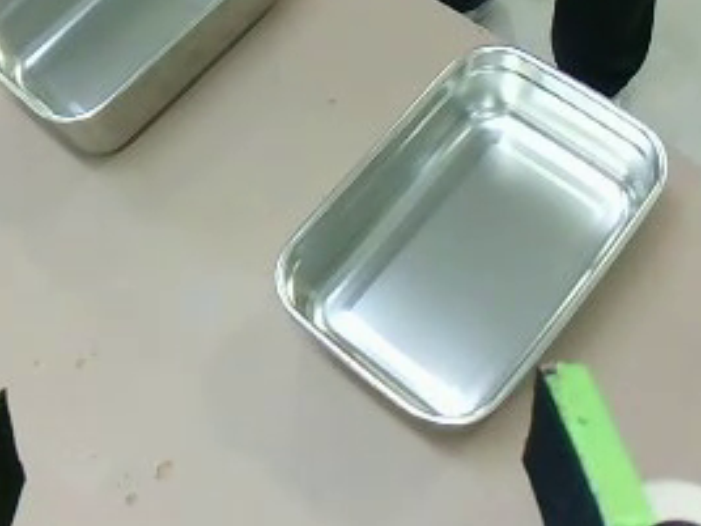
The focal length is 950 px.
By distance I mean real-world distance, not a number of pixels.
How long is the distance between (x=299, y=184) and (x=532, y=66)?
5.73 inches

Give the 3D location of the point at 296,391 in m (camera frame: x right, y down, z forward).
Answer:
(-0.027, 0.066, 0.483)

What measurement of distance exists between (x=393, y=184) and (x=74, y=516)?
0.24m

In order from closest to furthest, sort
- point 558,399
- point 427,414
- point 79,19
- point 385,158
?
point 558,399, point 427,414, point 385,158, point 79,19

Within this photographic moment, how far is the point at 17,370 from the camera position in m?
0.50

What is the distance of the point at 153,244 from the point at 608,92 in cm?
113.8

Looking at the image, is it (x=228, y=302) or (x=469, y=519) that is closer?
(x=469, y=519)

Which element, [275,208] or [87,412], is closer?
[87,412]

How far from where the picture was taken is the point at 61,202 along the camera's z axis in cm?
54.1

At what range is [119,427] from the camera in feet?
1.59

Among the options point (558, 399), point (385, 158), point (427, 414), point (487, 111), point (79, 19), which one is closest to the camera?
point (558, 399)

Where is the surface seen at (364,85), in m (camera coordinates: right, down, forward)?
(0.009, -0.105, 0.551)

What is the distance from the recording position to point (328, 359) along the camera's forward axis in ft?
1.60

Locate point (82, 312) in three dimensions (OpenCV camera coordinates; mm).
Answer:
(-148, 30, 512)

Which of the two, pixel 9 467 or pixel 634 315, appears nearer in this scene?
pixel 9 467

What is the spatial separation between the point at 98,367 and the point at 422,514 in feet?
0.62

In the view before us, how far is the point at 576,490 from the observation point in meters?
0.12

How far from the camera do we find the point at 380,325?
0.49m

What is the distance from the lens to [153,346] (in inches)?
19.70

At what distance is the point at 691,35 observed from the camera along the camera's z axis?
158.2 centimetres

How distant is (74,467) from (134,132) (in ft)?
0.66

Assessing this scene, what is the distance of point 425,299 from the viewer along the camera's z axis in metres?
0.50

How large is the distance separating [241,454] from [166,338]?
77 mm
